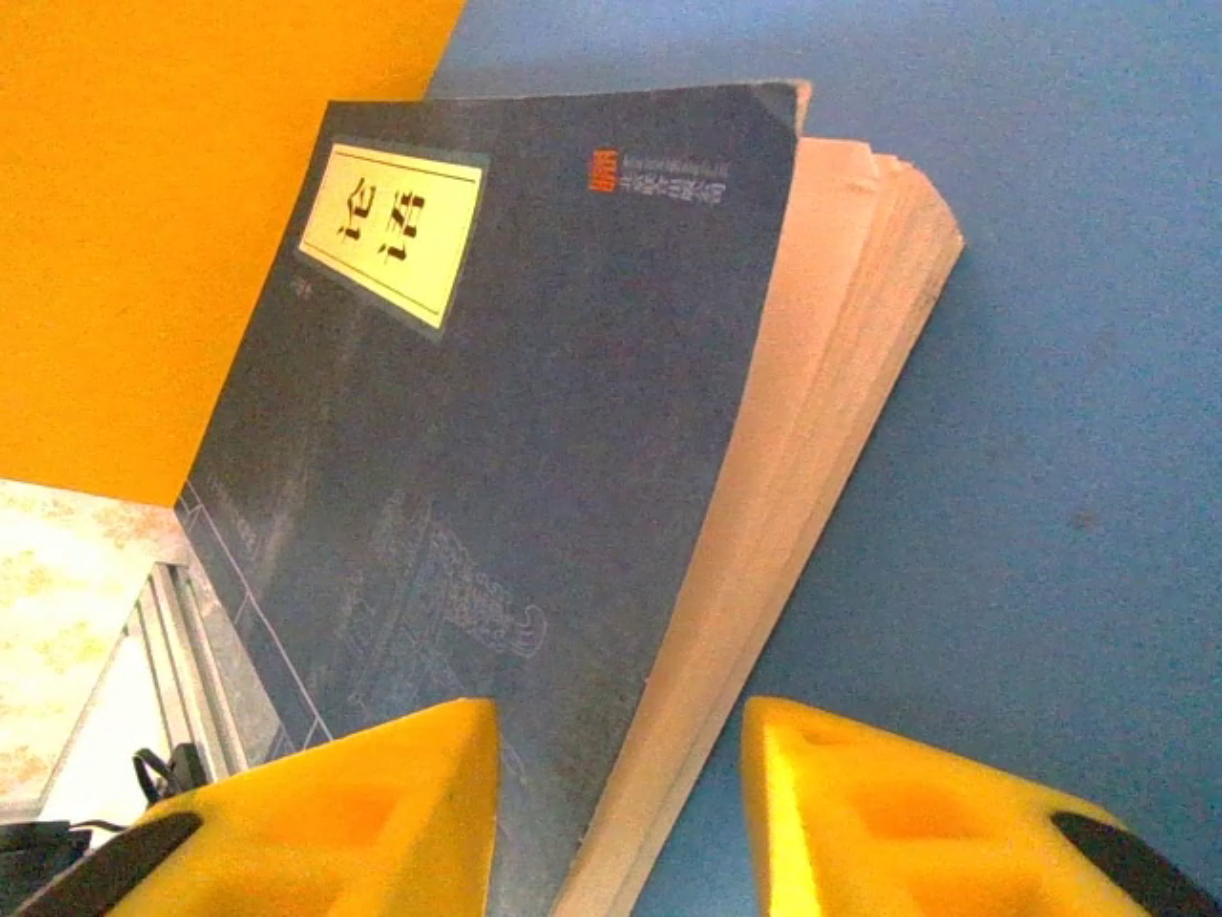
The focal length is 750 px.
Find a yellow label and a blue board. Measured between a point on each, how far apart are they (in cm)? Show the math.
Yellow label: pixel (392, 214), depth: about 16.4 cm
Blue board: pixel (1007, 602), depth: about 8.7 cm
Offset in the image plane: about 11.8 cm
Depth offset = 16.4 - 8.7 = 7.7 cm
Total distance = sqrt(offset in the image plane^2 + depth offset^2) = sqrt(11.8^2 + 7.7^2) = 14.1 cm
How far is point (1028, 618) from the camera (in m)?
0.085
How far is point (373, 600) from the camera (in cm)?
13.8
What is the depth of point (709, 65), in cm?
14.8
